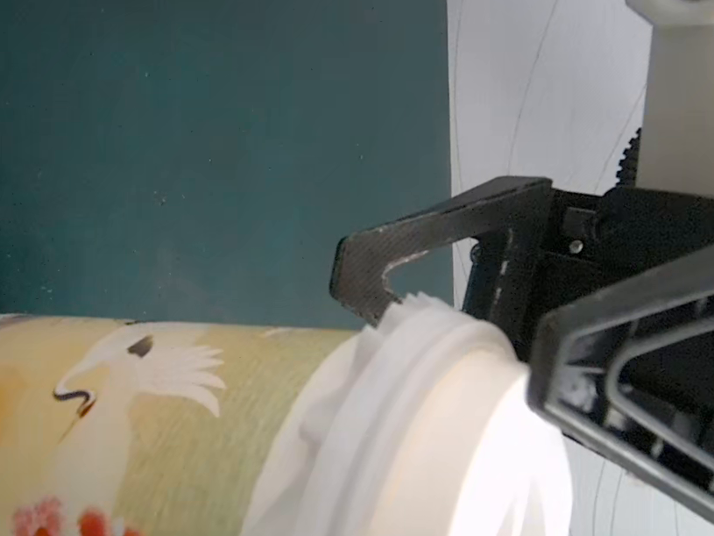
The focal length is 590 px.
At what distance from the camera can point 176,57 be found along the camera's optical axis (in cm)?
26.4

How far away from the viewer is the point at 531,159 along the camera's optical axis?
61.0 centimetres

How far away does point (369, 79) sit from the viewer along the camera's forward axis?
43.4 cm

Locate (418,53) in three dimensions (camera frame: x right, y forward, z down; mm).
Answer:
(47, 510, -164)

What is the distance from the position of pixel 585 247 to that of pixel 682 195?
0.091ft

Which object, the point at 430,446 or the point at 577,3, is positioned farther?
the point at 577,3

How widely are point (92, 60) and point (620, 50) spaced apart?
48.3cm

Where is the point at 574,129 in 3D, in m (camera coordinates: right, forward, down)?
(0.198, 0.590, -0.118)

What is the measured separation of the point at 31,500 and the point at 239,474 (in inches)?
1.86

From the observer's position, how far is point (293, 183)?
0.35m

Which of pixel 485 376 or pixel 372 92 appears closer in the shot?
pixel 485 376

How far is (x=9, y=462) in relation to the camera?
10.6 centimetres

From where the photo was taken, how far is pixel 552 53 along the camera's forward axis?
0.58m

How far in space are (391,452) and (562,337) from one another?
0.130ft

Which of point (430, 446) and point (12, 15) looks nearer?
point (430, 446)

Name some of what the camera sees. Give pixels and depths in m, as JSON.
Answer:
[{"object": "rigid white lid", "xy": [417, 493], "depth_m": 0.079}]

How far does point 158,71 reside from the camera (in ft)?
0.83

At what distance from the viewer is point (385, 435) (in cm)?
8.0
